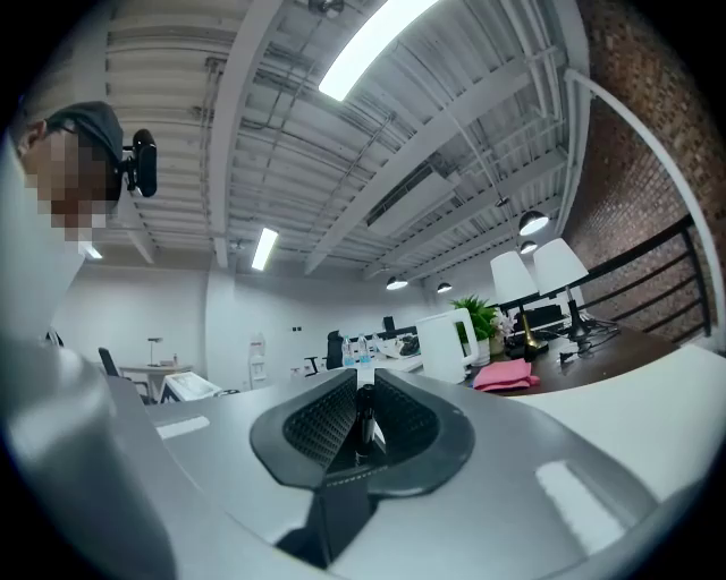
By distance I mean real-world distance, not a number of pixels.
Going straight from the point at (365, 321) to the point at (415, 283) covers 2.22 m.
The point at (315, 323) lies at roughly 4.06 m from the camera.
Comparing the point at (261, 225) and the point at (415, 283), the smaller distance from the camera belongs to the point at (261, 225).
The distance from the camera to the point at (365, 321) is 4.82 m.
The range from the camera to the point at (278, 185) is 2.10 m.
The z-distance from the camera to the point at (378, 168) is 2.16 m.
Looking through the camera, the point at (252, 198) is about 2.18 m away.
